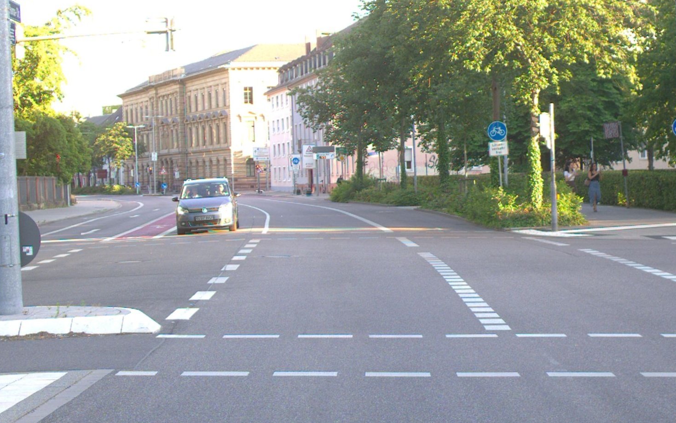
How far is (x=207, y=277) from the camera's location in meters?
24.3

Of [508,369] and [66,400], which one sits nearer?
[66,400]

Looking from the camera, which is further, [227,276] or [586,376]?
[227,276]

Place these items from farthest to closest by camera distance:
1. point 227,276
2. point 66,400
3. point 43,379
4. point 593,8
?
point 593,8, point 227,276, point 43,379, point 66,400

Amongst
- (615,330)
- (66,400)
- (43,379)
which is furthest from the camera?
(615,330)

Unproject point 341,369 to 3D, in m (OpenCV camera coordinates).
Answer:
(0.03, 1.25, 12.57)

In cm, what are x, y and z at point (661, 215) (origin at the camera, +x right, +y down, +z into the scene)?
(963, 12, 4684)

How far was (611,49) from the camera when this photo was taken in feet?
140

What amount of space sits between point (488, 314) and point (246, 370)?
542 cm

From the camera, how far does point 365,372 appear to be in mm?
12409

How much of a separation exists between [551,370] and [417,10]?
1536 inches

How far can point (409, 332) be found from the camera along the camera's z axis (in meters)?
15.7

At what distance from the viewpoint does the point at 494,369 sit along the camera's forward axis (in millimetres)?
12584

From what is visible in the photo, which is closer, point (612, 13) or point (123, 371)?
point (123, 371)

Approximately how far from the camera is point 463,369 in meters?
12.7

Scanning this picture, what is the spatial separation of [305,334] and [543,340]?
2327 millimetres

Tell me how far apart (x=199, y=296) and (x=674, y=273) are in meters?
7.67

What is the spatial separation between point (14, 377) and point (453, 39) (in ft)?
112

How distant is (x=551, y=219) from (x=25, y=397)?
110ft

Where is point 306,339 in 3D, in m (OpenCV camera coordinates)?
(-0.30, 1.20, 14.94)

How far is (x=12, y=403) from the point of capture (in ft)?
35.1

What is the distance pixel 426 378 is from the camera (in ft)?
39.4

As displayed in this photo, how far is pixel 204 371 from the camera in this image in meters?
12.5
